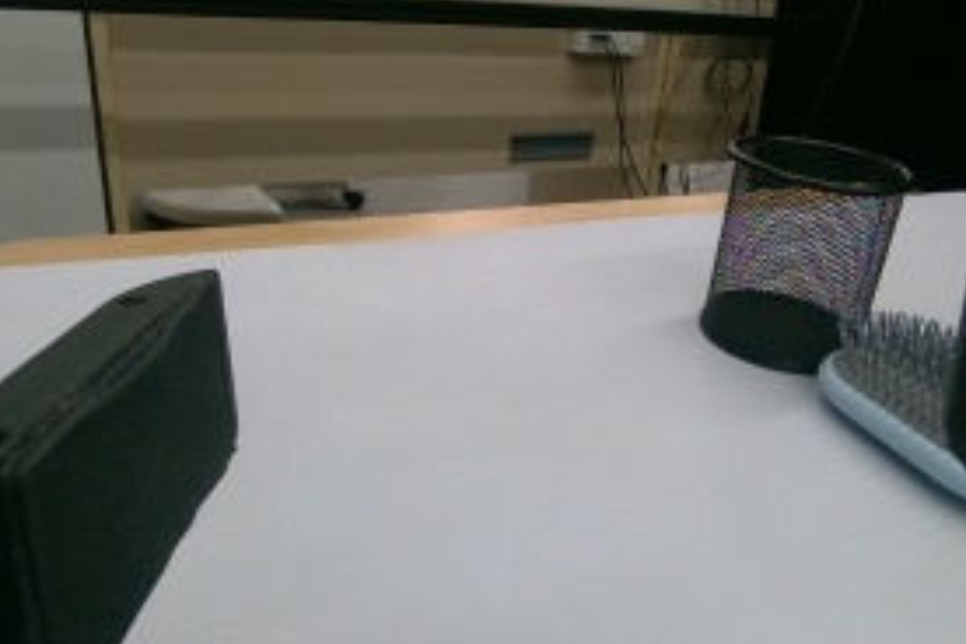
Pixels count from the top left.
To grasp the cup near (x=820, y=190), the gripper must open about seven centimetres.
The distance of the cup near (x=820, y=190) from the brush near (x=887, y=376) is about nine centimetres.
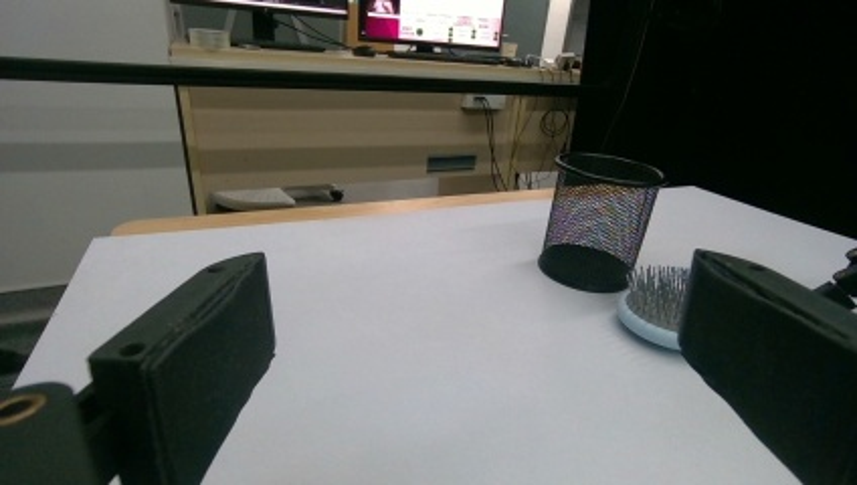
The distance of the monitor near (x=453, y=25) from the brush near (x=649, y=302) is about one hundred seventy-five centimetres.
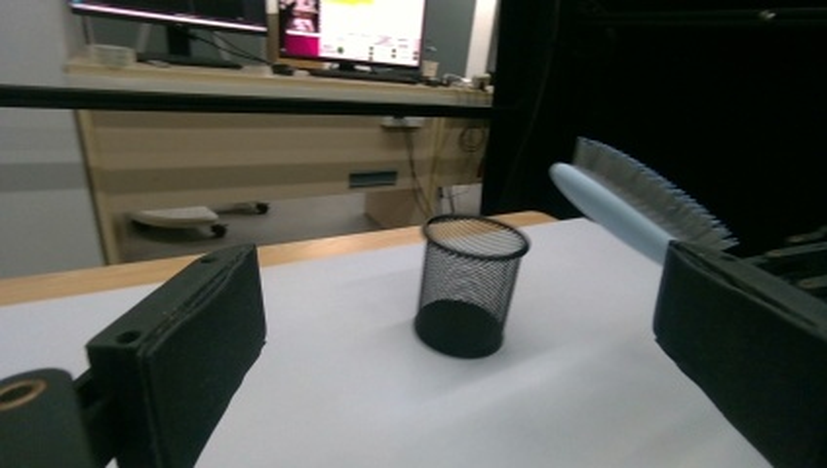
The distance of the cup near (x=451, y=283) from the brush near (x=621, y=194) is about fourteen centimetres.
